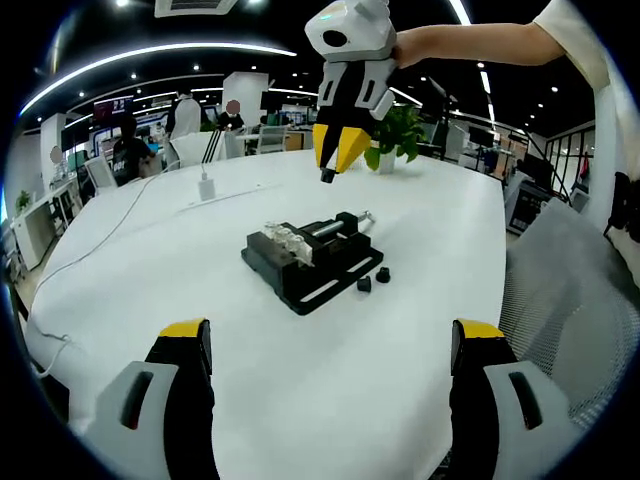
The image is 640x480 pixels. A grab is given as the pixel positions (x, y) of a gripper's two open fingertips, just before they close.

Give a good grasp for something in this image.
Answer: [[362, 273], [365, 302]]

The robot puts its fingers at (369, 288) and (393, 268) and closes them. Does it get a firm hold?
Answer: No

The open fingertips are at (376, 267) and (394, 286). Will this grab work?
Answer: Yes

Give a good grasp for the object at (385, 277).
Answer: [[371, 264], [396, 291]]

